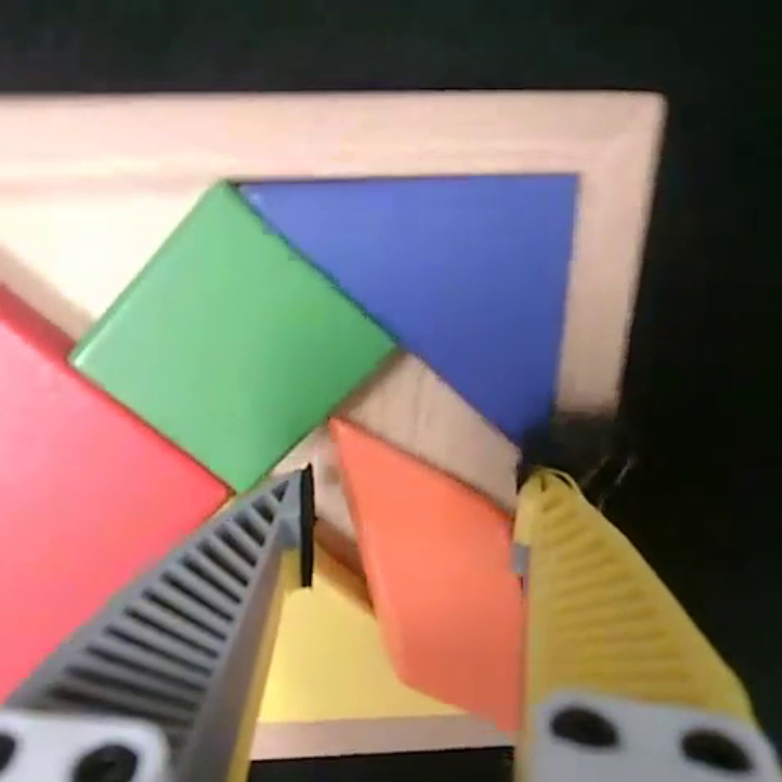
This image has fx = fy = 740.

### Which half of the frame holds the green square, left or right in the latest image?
left

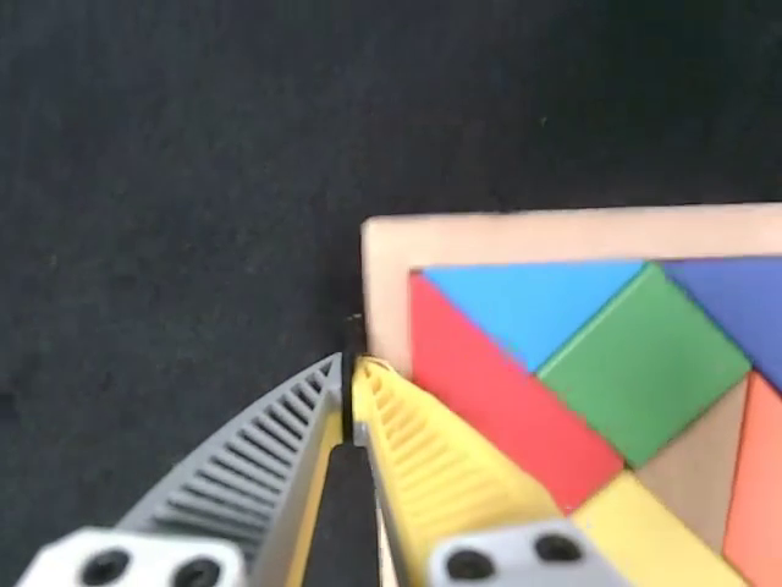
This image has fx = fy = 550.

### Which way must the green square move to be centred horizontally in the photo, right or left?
left

